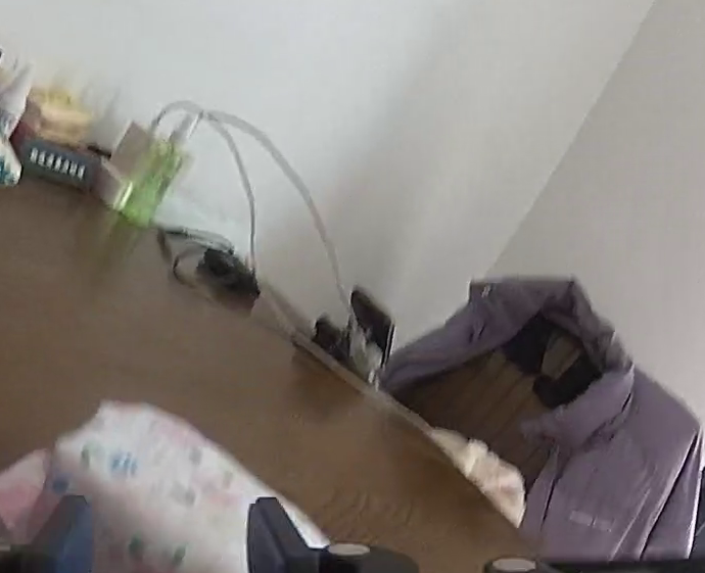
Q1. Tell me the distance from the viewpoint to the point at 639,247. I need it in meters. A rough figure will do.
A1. The point at 639,247 sits about 1.41 m away.

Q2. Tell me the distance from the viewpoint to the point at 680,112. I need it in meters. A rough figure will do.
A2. The point at 680,112 sits about 1.41 m away.

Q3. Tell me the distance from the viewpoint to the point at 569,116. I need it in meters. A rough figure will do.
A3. The point at 569,116 sits about 1.47 m away.

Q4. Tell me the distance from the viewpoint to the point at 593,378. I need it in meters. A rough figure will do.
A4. The point at 593,378 sits about 1.07 m away.

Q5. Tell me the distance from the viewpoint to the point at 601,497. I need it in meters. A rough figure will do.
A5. The point at 601,497 sits about 0.95 m away.

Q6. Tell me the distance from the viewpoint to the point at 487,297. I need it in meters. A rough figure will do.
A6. The point at 487,297 sits about 1.14 m away.

